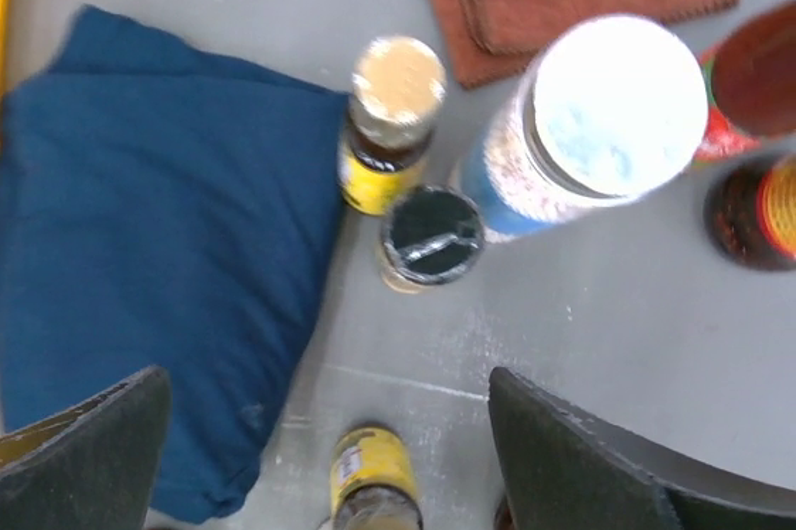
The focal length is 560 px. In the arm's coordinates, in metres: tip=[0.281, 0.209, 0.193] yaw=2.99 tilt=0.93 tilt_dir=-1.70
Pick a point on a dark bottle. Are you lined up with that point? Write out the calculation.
Dark bottle: pixel (749, 207)
Where the gripper would land, going straight down: (340, 355)
Offset right in the image ≈ 0.213 m
Offset up in the image ≈ 0.078 m
Image right, in the arm's axes = (cos(yaw), sin(yaw)) = (cos(2.99), sin(2.99)) = (-0.989, 0.151)
Image up, in the arm's axes = (-sin(yaw), cos(yaw)) = (-0.151, -0.989)
Move = offset right × image right + offset up × image up = 0.213 × (-0.989, 0.151) + 0.078 × (-0.151, -0.989) = (-0.222, -0.045) m
Target = tip + move = (0.281, 0.209) + (-0.222, -0.045) = (0.059, 0.164) m
Distance to move = √((-0.222)² + (-0.045)²) = 0.227 m
Lined up (within 0.02 m)? 0.227 ≥ 0.02, so no
